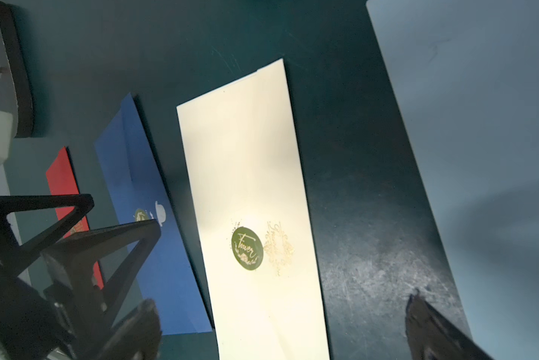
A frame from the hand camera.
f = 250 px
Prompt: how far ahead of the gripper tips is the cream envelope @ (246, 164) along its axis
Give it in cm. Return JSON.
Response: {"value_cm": 9.9}

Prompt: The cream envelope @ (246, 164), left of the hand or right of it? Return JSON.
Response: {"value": "left"}

